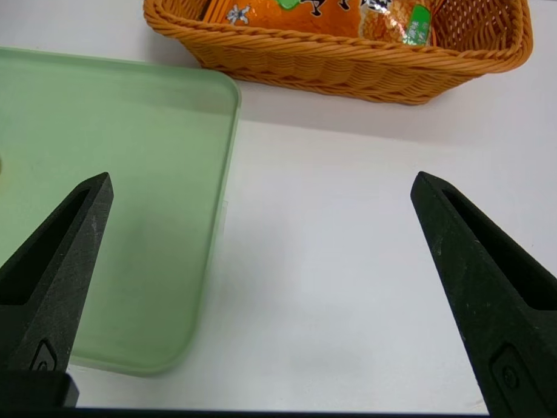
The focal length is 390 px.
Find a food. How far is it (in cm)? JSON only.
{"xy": [378, 10], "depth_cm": 32.8}
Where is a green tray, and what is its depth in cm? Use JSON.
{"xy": [79, 116], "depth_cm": 37.1}
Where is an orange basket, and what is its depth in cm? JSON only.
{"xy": [359, 68], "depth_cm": 31.8}
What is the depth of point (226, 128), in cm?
36.1
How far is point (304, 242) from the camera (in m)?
0.31
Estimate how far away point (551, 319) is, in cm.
7.0
